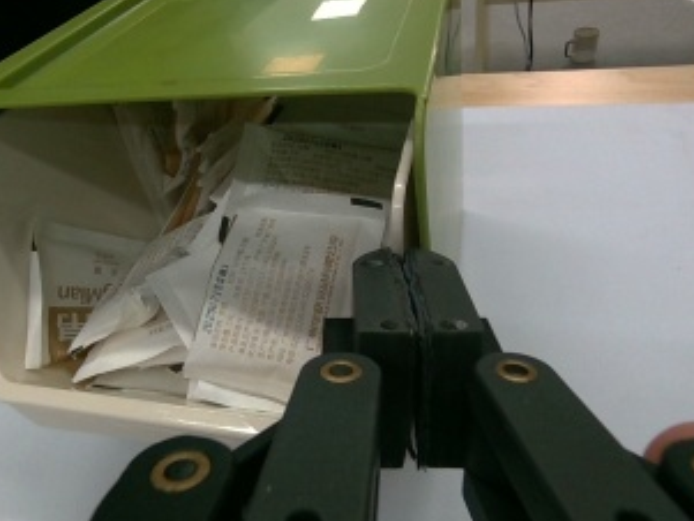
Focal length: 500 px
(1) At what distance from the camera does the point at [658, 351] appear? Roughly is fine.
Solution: 7in
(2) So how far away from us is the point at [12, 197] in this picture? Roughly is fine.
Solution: 6in
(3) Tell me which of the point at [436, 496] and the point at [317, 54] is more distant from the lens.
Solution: The point at [436, 496]
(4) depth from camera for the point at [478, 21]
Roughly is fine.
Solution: 58in
